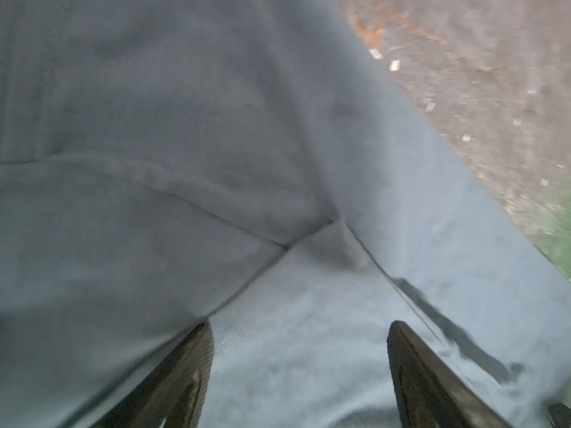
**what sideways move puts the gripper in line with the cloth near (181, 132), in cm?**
Close to 4.3 cm left.

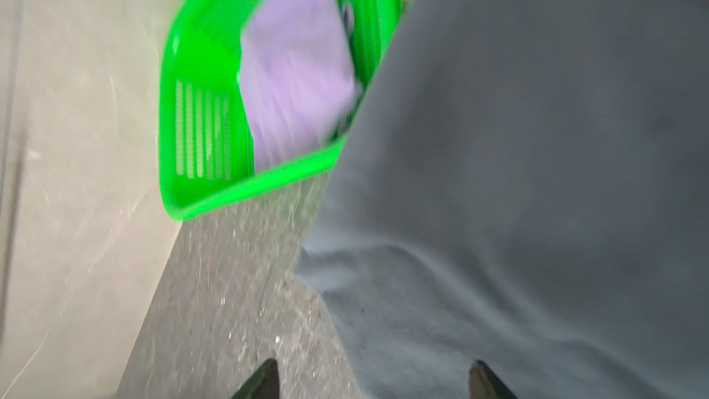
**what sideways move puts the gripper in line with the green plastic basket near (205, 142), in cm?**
Close to 24.9 cm left.

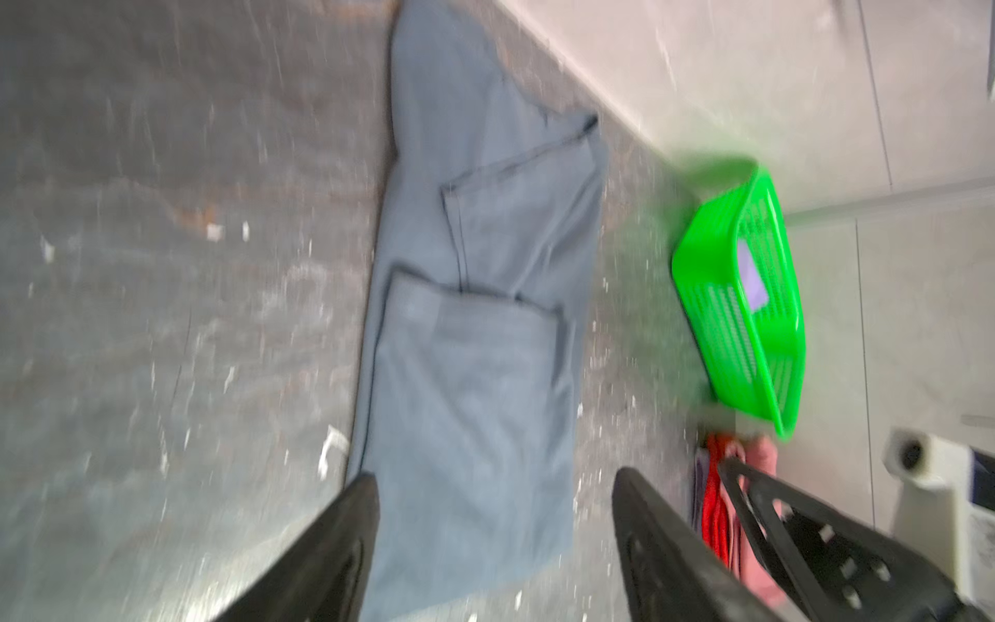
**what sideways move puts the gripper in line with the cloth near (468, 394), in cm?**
Close to 2.1 cm left.

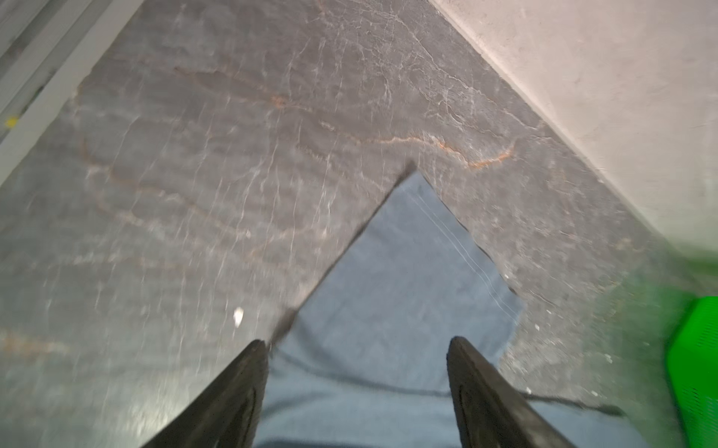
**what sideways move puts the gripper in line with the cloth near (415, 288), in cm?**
Close to 5.6 cm right.

